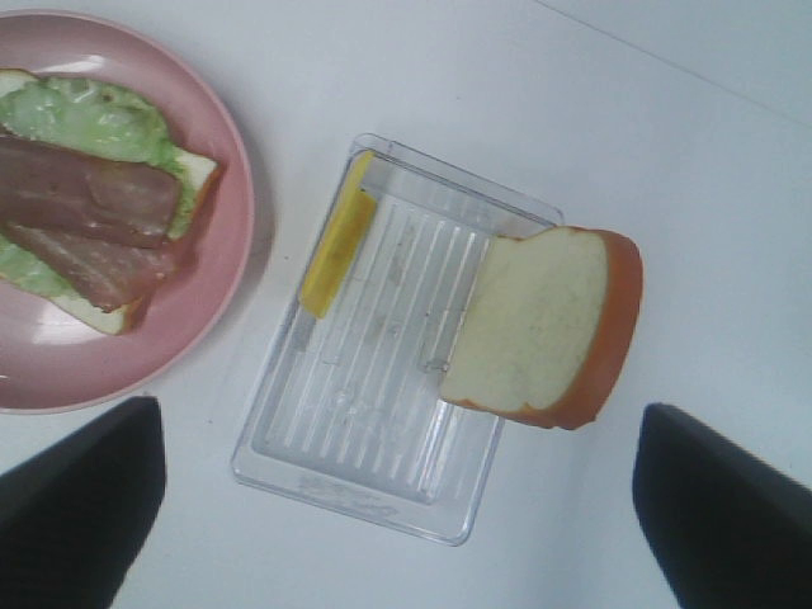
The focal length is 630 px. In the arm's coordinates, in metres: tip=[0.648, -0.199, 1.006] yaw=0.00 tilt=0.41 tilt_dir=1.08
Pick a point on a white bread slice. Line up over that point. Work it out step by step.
White bread slice: pixel (551, 317)
Going straight down, the gripper lands at: (306, 333)
Offset right in the picture ≈ 0.107 m
Offset up in the picture ≈ 0.015 m
Picture right, in the arm's axes = (cos(yaw), sin(yaw)) = (cos(0.00), sin(0.00)) = (1.000, 0.000)
Picture up, in the arm's axes = (-sin(yaw), cos(yaw)) = (0.000, 1.000)
Move = offset right × picture right + offset up × picture up = 0.107 × (1.000, 0.000) + 0.015 × (0.000, 1.000) = (0.107, 0.015) m
Target = tip + move = (0.648, -0.199) + (0.107, 0.015) = (0.755, -0.184) m
Distance to move = √(0.107² + 0.015²) = 0.108 m
Already lined up (within 0.02 m)? 0.108 ≥ 0.02, so no
